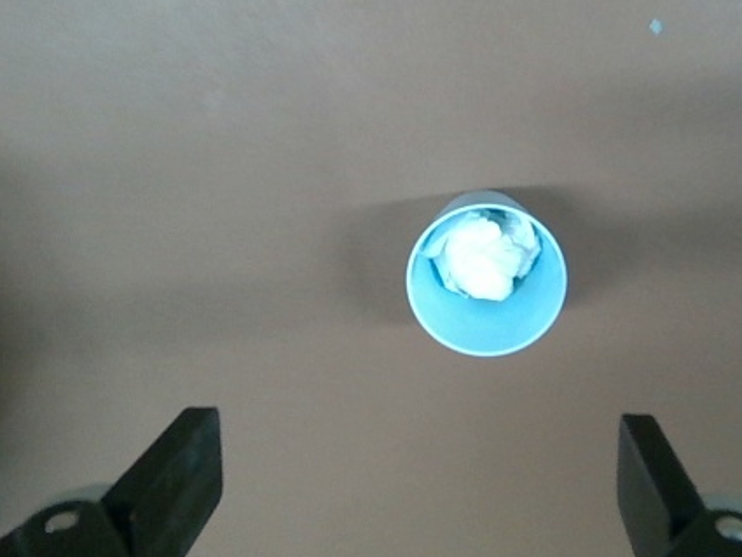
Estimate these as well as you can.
Which side of the image, left or right, is nearer to the white tissue at (486, 248)?
Options: left | right
Answer: right
Which side of the image, right or left, is nearer to the white tissue at (486, 248)?
Options: left | right
Answer: right
